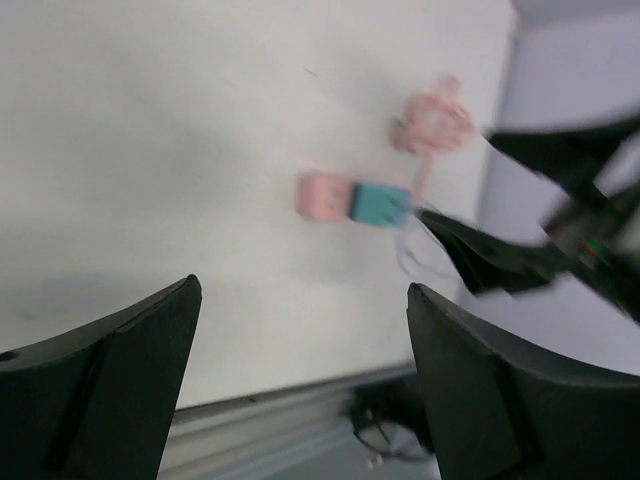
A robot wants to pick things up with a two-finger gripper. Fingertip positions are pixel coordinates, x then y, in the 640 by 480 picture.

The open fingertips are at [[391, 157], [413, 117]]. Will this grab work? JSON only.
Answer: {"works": true}

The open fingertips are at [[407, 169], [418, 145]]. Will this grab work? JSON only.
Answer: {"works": false, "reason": "misses"}

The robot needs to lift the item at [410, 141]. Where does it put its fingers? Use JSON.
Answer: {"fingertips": [[403, 165], [405, 107]]}

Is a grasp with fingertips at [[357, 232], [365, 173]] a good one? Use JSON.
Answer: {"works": true}

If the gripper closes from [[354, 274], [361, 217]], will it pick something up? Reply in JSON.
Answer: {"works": false, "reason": "finger_hits_object"}

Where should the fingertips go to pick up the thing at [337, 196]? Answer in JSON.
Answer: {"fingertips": [[358, 233], [365, 173]]}

